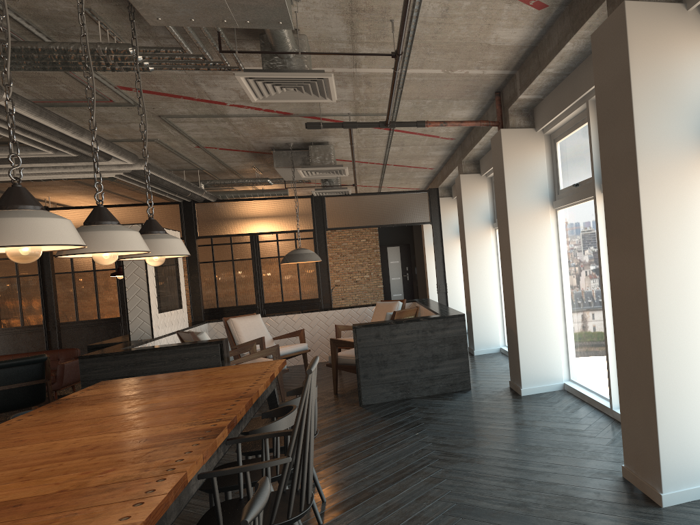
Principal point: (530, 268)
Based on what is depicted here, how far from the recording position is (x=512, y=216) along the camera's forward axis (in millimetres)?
5673

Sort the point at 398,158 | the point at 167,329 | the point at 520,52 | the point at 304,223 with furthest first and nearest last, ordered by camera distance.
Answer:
the point at 304,223, the point at 398,158, the point at 167,329, the point at 520,52

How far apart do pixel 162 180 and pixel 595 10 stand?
6318 millimetres

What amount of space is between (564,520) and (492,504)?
478mm

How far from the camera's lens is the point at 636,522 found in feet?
9.40

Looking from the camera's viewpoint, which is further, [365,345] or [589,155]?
[365,345]

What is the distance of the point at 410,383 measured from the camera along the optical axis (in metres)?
5.97

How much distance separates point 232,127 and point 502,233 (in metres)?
3.31

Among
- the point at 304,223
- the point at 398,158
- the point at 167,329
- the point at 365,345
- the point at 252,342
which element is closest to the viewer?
the point at 365,345

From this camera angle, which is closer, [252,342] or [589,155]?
[589,155]

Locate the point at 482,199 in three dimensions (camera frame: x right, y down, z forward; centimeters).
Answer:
(-71, -101, 843)

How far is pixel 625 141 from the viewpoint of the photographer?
10.1ft

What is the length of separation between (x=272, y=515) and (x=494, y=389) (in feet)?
13.1

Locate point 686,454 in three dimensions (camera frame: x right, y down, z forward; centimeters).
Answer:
(84, 100, 306)

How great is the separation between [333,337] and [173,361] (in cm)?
368

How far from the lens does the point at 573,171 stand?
5399mm

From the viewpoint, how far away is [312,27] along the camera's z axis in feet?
13.0

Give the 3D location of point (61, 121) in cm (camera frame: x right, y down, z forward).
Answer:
(-369, -116, 447)

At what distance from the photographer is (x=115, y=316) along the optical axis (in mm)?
9739

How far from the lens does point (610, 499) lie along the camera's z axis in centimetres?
316

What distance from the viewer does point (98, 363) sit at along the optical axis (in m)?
5.19

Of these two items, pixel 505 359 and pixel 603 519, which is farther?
pixel 505 359

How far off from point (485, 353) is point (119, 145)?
17.3 ft
